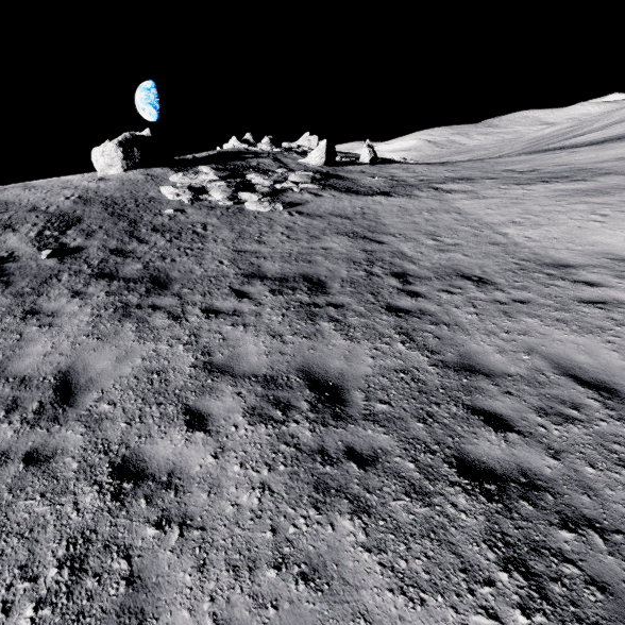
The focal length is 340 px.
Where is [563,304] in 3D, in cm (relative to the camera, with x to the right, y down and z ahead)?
(544, -17, 756)

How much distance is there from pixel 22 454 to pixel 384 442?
472 cm

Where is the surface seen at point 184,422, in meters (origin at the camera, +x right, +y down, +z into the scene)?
(-1.82, 1.57, 4.74)

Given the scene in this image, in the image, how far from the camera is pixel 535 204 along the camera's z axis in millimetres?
14146

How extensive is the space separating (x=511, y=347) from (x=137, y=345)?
7.04 metres

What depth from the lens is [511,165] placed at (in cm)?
2456

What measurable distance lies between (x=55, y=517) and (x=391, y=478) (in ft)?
12.3

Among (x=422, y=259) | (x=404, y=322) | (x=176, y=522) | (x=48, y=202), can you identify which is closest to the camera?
(x=176, y=522)

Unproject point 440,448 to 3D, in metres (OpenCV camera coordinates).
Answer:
(1.62, 1.73, 4.34)

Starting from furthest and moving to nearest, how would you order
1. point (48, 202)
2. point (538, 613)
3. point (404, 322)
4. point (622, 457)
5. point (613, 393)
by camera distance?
1. point (48, 202)
2. point (404, 322)
3. point (613, 393)
4. point (622, 457)
5. point (538, 613)

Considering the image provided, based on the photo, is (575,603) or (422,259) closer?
(575,603)

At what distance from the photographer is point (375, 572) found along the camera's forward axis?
3071mm

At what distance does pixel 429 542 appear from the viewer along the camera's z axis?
10.8 ft

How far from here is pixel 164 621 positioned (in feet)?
9.04

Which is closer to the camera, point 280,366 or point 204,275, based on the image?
point 280,366

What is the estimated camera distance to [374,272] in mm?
9647

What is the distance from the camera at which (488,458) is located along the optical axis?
13.7 ft

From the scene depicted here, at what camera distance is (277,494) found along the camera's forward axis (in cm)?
375

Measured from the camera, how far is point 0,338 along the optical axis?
6.73 m

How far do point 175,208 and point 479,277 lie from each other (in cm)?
1313

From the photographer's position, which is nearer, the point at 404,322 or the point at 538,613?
the point at 538,613

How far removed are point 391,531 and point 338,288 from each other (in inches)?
236

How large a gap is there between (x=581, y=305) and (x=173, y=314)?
8893mm
